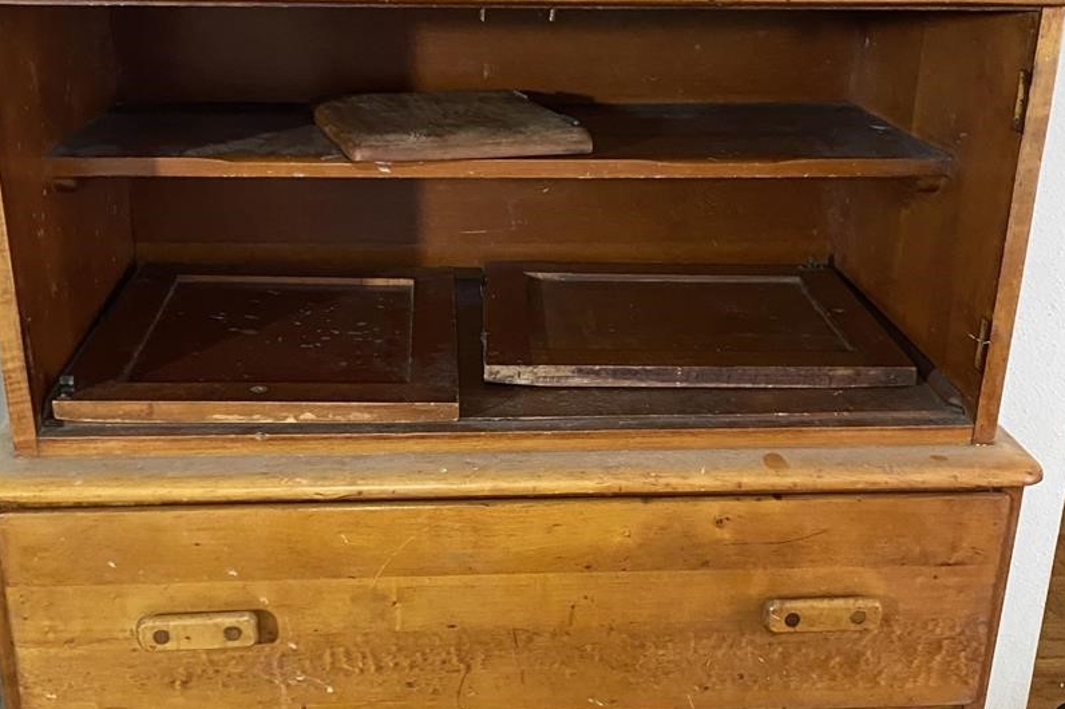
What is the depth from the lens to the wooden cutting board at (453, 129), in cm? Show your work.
Edges: (320, 132), (578, 122)
True size across the view ≈ 26.4 cm
Size in the image = √((578 − 320)² + (132 − 122)²) = 258 px
Focal length ≈ 1340 px
Depth = focal length × true size / size in the image = 1340 × 26.4 / 258 = 137.1 cm
